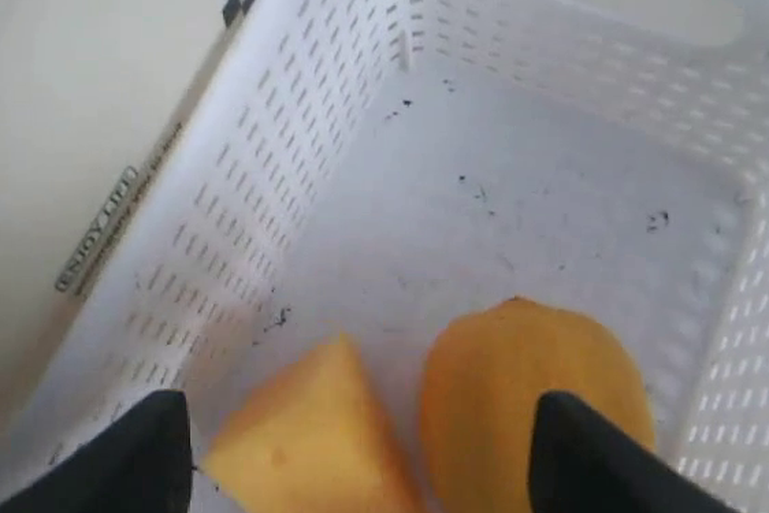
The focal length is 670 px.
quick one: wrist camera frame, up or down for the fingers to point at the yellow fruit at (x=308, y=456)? down
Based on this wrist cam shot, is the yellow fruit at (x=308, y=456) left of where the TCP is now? yes
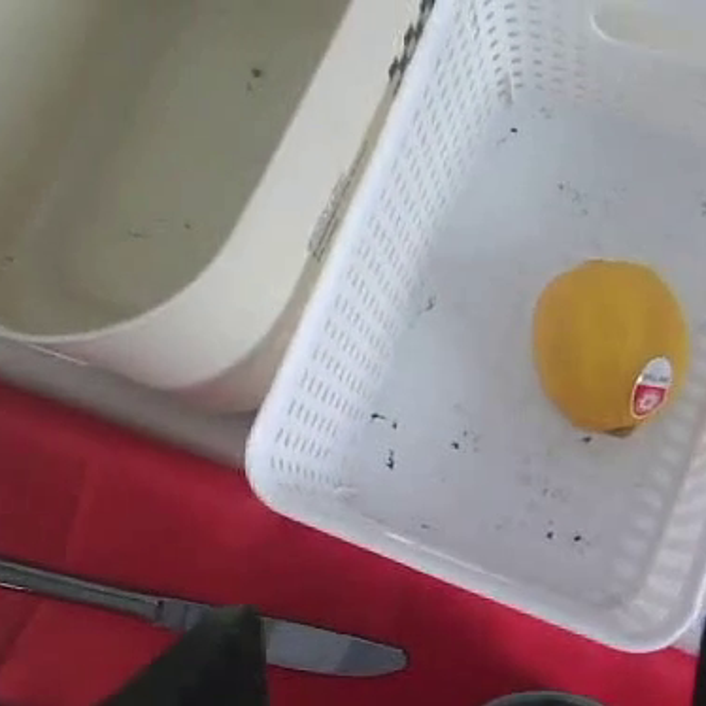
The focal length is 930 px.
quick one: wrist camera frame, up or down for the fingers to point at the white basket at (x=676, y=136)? up
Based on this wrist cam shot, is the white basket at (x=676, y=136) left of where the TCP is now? no
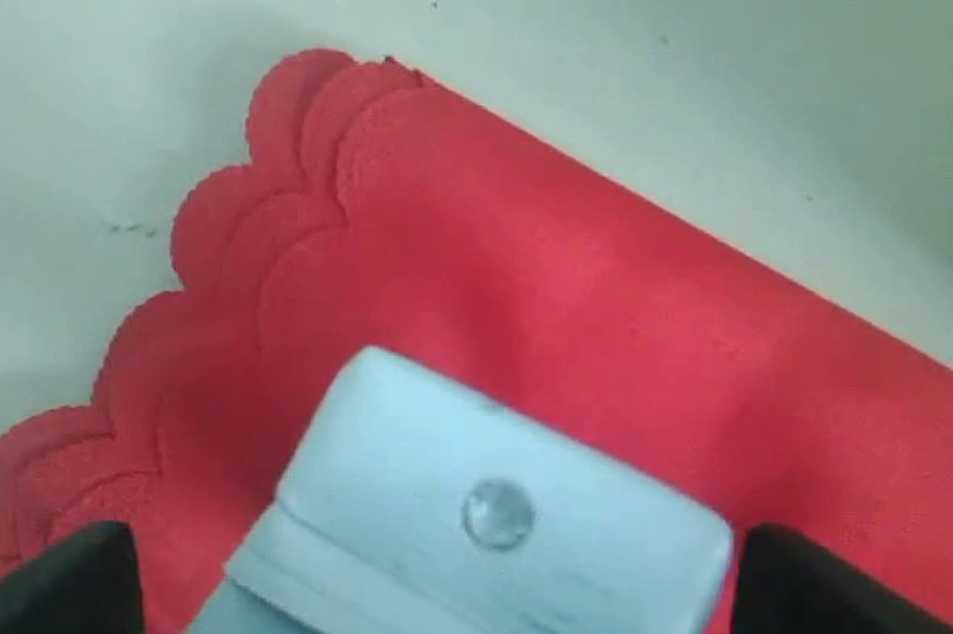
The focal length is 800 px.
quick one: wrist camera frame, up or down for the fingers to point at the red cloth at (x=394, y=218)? up
